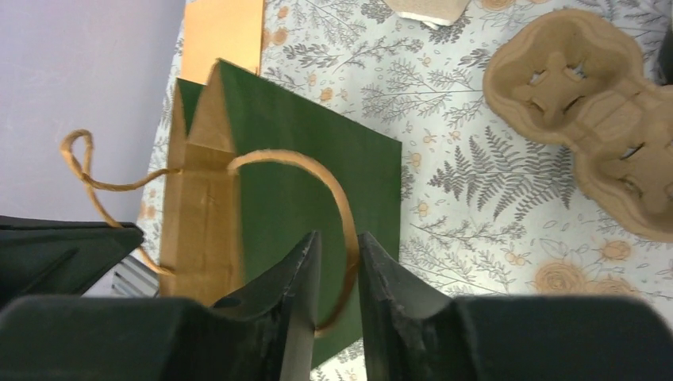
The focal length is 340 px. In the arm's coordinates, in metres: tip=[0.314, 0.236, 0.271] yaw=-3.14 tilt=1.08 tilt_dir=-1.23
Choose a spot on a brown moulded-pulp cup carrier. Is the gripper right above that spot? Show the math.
Brown moulded-pulp cup carrier: pixel (568, 90)
Where the gripper would land: (468, 232)
Error right in the image ≈ 0.100 m
Error up in the image ≈ 0.134 m
Image right, in the arm's axes = (cos(yaw), sin(yaw)) = (cos(-3.14), sin(-3.14)) = (-1.000, -0.002)
Image up, in the arm's axes = (-sin(yaw), cos(yaw)) = (0.002, -1.000)
Move = error right × image right + error up × image up = 0.100 × (-1.000, -0.002) + 0.134 × (0.002, -1.000) = (-0.100, -0.134) m
New position = tip + move = (0.314, 0.236) + (-0.100, -0.134) = (0.214, 0.102) m
Length of the move = √((-0.100)² + (-0.134)²) = 0.167 m
Lined up (within 0.02 m)? 0.167 ≥ 0.02, so no
